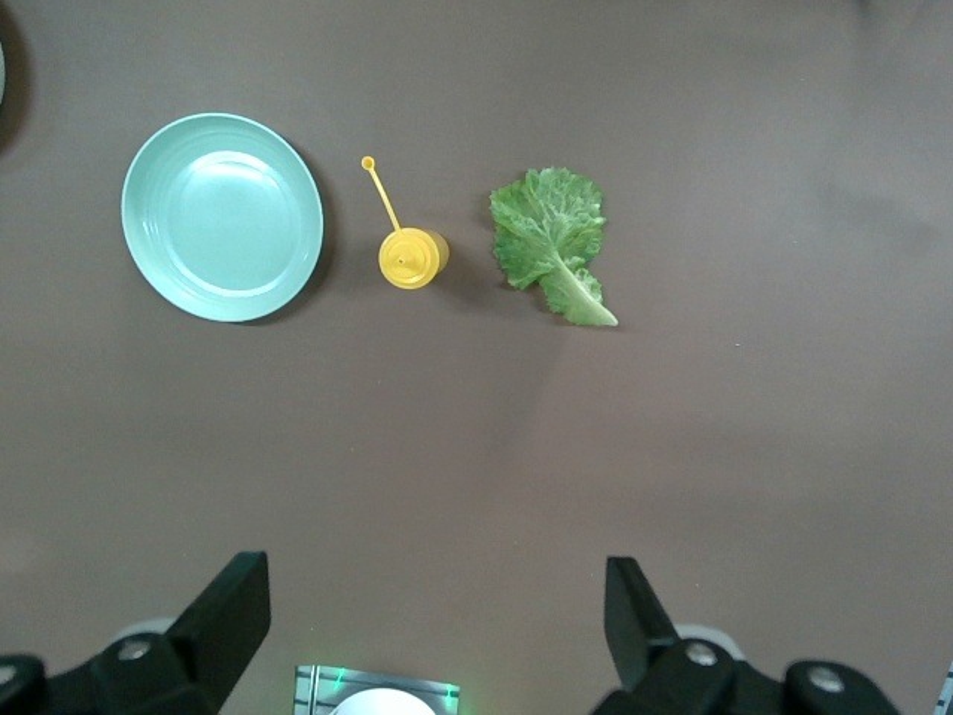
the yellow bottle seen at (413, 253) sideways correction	3.8 cm left
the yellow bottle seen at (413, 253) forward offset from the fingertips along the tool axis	29.0 cm
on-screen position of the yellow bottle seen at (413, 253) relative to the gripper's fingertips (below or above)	above
